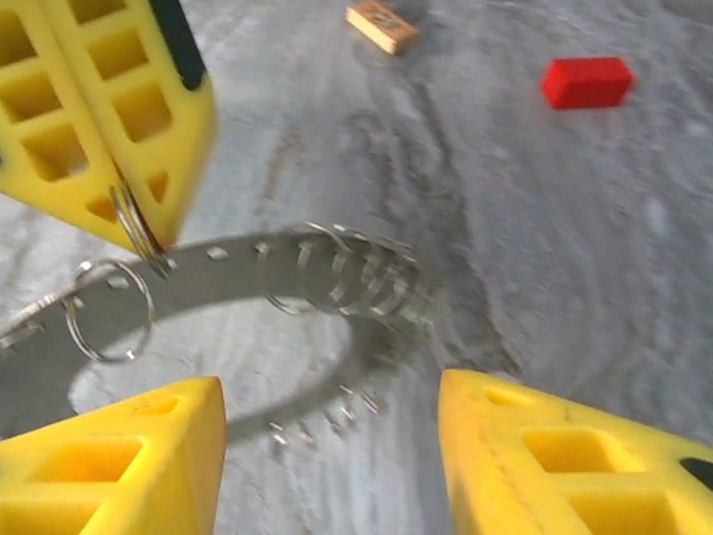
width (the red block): 39 mm.
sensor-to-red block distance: 438 mm.
